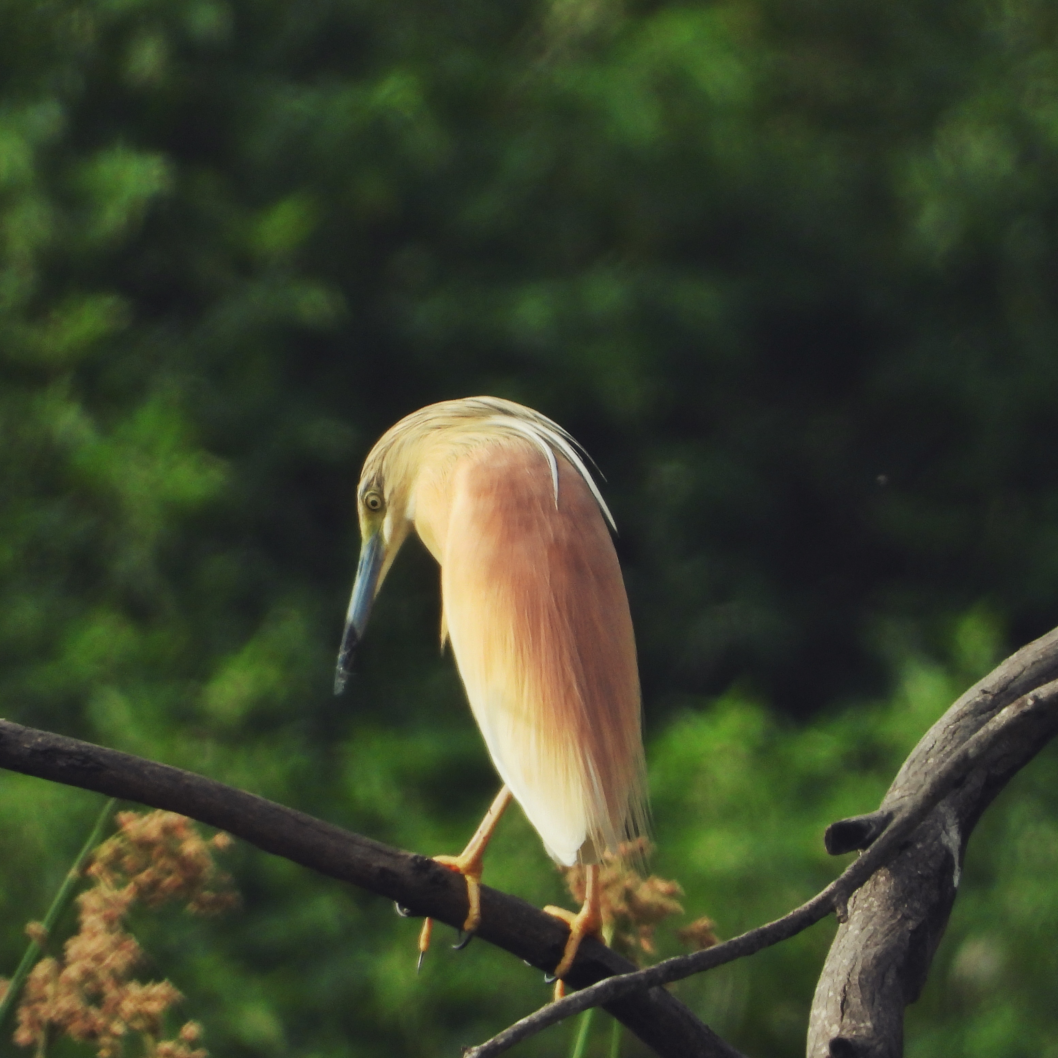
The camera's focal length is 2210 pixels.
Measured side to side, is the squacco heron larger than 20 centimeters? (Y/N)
N
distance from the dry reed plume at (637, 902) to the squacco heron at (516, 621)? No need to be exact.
13 centimeters
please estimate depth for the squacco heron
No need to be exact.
89 centimeters
